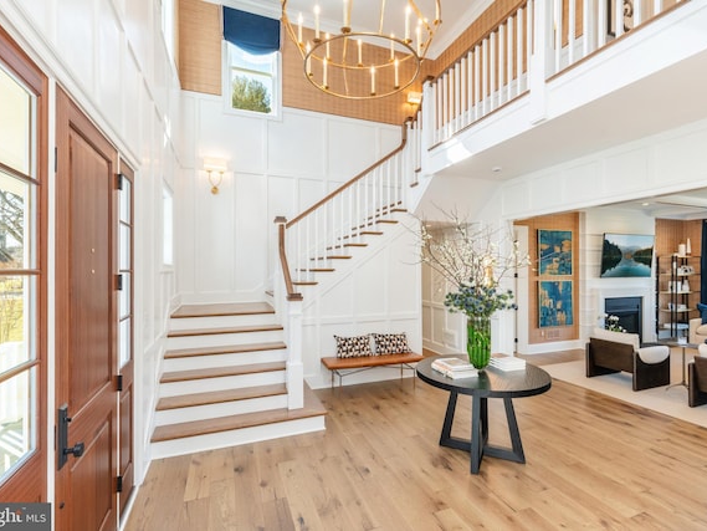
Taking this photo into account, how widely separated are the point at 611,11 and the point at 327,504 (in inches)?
229

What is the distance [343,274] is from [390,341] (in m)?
1.17

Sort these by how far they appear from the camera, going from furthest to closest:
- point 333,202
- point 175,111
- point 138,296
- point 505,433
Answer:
point 333,202 > point 175,111 > point 505,433 > point 138,296

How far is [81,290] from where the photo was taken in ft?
5.70

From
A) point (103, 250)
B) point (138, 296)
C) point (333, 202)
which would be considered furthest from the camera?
point (333, 202)

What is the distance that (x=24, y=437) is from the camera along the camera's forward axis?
128 cm

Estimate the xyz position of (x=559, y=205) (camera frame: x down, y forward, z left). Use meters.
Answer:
(-0.80, 4.76, -2.76)

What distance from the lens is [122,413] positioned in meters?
2.44

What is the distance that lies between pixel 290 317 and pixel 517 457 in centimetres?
244

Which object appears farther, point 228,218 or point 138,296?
point 228,218

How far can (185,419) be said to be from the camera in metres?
3.46

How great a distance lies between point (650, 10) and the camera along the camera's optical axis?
3895mm

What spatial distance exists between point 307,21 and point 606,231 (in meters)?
6.73

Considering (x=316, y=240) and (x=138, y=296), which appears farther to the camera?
(x=316, y=240)

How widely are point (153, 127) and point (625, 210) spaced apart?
8.11 metres

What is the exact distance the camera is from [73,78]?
5.09 feet

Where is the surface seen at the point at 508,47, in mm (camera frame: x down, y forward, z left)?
(-2259, 3714, -1614)

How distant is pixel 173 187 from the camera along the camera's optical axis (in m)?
4.64

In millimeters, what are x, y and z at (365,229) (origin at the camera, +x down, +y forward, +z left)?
(-554, 5547, -193)

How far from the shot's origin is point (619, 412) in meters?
3.93

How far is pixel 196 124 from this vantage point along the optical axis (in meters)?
5.51

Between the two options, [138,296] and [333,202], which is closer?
[138,296]

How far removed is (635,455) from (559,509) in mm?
1195
